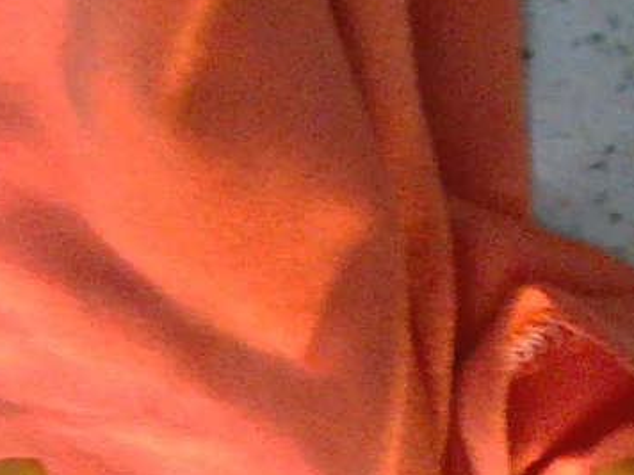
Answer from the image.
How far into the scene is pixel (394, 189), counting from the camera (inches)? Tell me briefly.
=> Pixel (394, 189) sits about 3.6in away.
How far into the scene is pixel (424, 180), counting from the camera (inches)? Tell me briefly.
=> Pixel (424, 180) sits about 3.7in away.
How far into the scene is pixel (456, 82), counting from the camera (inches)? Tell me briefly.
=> Pixel (456, 82) sits about 3.8in away.
